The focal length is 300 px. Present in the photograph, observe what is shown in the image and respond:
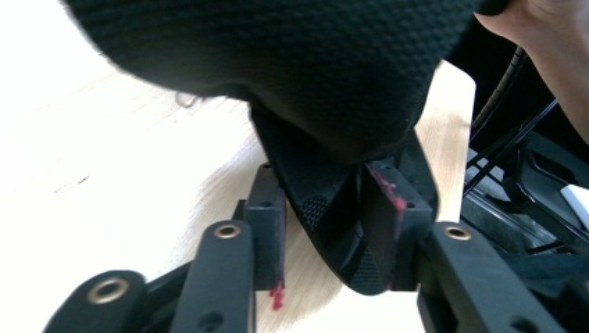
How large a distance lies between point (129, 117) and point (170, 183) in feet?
0.21

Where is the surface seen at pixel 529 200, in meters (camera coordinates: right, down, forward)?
(0.552, 0.079, 0.701)

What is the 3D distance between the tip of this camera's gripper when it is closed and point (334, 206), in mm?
12

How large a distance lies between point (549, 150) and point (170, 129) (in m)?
1.03

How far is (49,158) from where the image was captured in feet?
0.61

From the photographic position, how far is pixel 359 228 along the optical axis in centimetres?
12.8

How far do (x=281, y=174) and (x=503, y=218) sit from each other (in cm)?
144.8

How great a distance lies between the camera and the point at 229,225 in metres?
0.08

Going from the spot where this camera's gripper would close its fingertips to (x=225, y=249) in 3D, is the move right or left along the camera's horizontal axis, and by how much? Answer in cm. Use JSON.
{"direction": "left", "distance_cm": 2.5}

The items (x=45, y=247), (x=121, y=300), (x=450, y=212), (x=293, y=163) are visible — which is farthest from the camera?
(x=450, y=212)

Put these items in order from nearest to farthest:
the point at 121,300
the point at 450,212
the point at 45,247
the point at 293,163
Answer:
the point at 121,300 → the point at 293,163 → the point at 45,247 → the point at 450,212

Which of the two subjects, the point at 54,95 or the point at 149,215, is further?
the point at 54,95

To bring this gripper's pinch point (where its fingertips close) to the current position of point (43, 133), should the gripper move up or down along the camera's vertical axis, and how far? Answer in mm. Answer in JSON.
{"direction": "up", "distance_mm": 29}

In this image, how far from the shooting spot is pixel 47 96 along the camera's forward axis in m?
0.21

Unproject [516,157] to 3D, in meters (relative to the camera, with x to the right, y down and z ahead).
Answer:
(0.595, -0.025, 0.805)

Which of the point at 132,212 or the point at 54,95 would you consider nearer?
the point at 132,212

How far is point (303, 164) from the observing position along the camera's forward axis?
125 mm

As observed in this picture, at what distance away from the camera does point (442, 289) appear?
0.07 m

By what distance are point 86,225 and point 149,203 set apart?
3.5 centimetres

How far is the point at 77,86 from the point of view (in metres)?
0.22

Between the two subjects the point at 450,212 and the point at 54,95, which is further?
the point at 450,212

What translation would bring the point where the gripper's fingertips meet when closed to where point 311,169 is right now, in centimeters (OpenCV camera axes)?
(-0.2, -0.6, 1.3)

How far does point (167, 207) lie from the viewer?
193 mm

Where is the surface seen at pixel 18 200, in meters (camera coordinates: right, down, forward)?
(-0.154, 0.019, 0.167)

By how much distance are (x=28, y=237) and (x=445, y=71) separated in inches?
19.79

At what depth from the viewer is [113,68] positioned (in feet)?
0.80

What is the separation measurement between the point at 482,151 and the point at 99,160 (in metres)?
1.07
